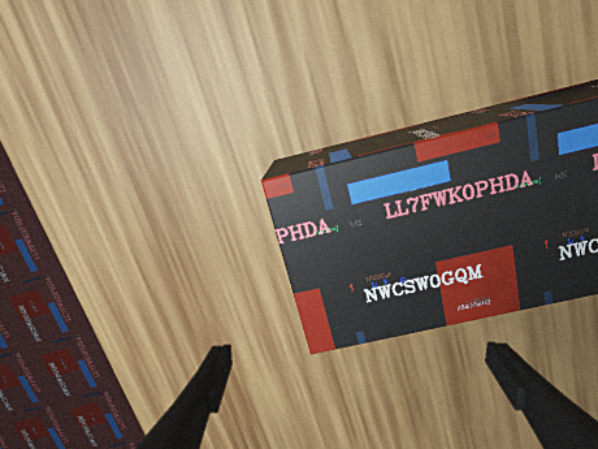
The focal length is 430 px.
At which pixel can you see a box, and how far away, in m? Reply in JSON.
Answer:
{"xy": [466, 215], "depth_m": 0.167}

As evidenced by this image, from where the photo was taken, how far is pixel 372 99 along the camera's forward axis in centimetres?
21.1

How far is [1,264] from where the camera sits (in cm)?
122.5

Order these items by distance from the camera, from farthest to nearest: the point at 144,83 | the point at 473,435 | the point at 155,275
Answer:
1. the point at 473,435
2. the point at 155,275
3. the point at 144,83

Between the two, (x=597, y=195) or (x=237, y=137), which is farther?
(x=237, y=137)

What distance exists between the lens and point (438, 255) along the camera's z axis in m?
0.17

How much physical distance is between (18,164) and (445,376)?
0.26 metres

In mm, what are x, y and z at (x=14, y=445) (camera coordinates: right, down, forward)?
(-908, 707, 1404)

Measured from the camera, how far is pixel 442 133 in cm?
16.4

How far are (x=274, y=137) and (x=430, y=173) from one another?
3.41 inches

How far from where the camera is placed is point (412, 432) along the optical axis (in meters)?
0.27

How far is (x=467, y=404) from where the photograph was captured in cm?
25.9

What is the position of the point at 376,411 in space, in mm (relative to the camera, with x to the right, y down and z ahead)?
(48, 115, 263)

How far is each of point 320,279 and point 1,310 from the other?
140.6 centimetres

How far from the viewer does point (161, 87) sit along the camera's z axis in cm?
21.4

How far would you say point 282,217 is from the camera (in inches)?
6.72

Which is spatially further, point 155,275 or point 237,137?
point 155,275

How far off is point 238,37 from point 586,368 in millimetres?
267
